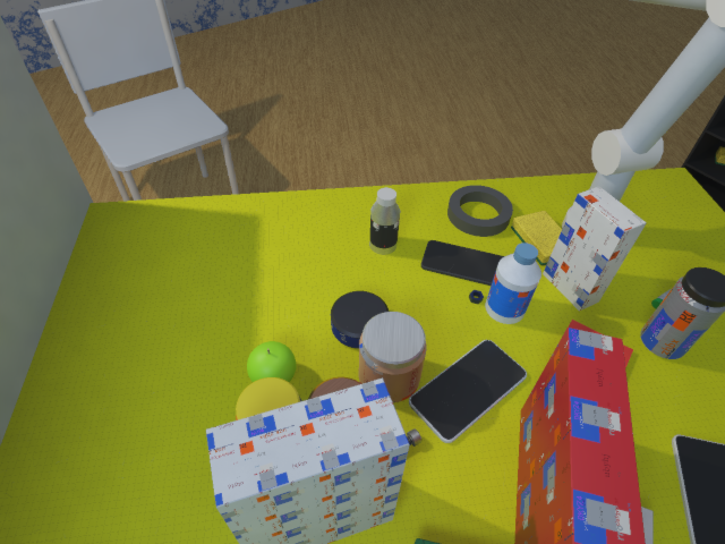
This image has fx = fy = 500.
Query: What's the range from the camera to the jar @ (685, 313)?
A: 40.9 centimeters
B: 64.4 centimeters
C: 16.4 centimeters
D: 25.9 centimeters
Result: B
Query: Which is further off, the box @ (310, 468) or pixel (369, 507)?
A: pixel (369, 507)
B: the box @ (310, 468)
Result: A
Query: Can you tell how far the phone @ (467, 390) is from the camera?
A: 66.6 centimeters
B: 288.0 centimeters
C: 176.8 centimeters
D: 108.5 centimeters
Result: A
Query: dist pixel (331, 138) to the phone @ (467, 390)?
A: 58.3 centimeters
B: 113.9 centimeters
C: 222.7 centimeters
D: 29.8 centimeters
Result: C
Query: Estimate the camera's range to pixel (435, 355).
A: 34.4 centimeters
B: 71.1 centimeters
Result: B
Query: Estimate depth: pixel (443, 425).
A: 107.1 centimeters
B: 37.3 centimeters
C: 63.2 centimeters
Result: C
